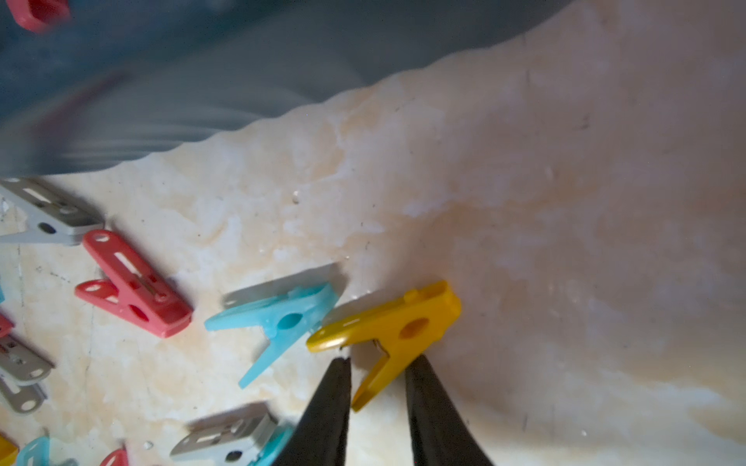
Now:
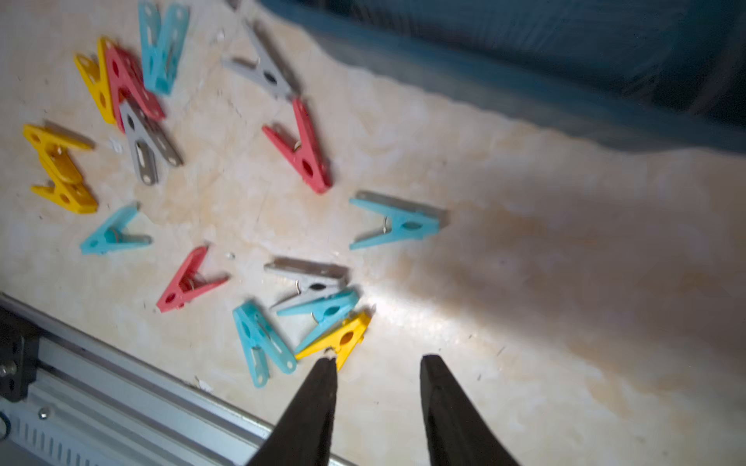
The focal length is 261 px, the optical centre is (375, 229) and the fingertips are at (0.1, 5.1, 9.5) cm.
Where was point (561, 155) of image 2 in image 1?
[443, 88]
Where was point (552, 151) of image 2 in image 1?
[426, 92]
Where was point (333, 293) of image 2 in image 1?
[257, 452]
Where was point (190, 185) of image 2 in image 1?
[72, 385]
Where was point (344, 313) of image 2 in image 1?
out of view
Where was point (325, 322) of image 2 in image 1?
out of view
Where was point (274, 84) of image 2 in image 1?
[54, 233]
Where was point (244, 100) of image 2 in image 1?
[63, 262]
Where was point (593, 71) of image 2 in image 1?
out of view
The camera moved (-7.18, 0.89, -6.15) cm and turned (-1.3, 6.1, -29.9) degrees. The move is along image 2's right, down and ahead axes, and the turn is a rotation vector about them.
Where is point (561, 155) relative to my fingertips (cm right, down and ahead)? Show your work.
Same point in image 1: (443, 88)
Lens distortion: small
Without the rotation = (443, 88) rotated by (1.3, -6.1, 29.9) degrees = (476, 130)
Parallax in x = 476 - 561 = -85 px
Pixels from centre = 476 - 375 = 101 px
Depth = (focal length · move right - pixels from centre · move ahead) / parallax = (261 · (-7.18) - 101 · (-6.15)) / (-85) = (-1873.98 - (-621.15)) / (-85) = -1252.83 / (-85) = 14.7 cm
Right of the camera ≈ 10.5 cm
Down from the camera ≈ -3.9 cm
From the fingertips = (right, down, depth) - fingertips = (10.5, -3.9, 14.7) - (0.1, 5.1, 9.5) = (10.4, -9.0, 5.2) cm
If I closed now, would that point be between the fingertips? no
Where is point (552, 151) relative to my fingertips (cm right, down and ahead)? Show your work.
Same point in image 1: (426, 92)
Lens distortion: small
Without the rotation = (426, 92) rotated by (1.3, -6.1, 29.9) degrees = (461, 125)
Parallax in x = 461 - 552 = -91 px
Pixels from centre = 461 - 375 = 86 px
Depth = (focal length · move right - pixels from centre · move ahead) / parallax = (261 · (-7.18) - 86 · (-6.15)) / (-91) = (-1873.98 - (-528.9)) / (-91) = -1345.08 / (-91) = 14.8 cm
Right of the camera ≈ 10.1 cm
Down from the camera ≈ -4.1 cm
From the fingertips = (right, down, depth) - fingertips = (10.1, -4.1, 14.8) - (0.1, 5.1, 9.5) = (10.0, -9.2, 5.3) cm
If I closed now, would that point be between the fingertips? no
